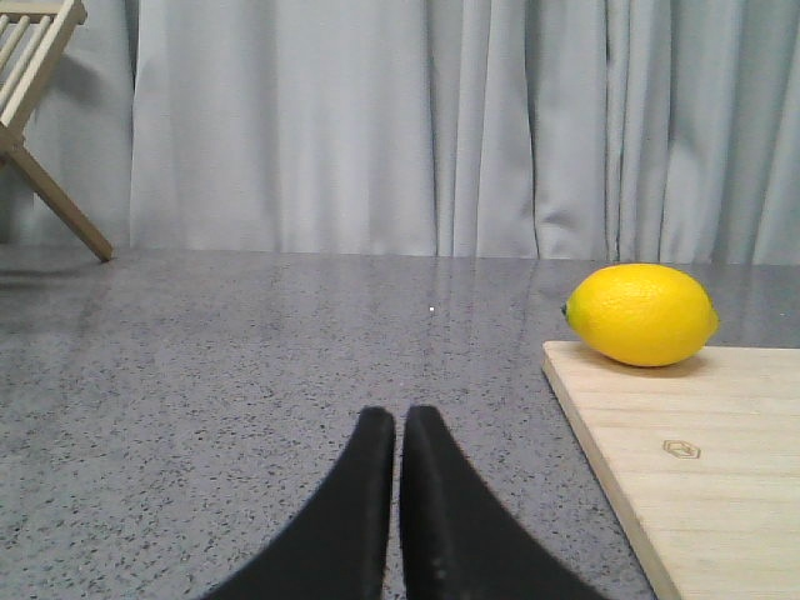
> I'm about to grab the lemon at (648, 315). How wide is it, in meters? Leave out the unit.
0.063
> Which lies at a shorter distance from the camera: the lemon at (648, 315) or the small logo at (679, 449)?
small logo
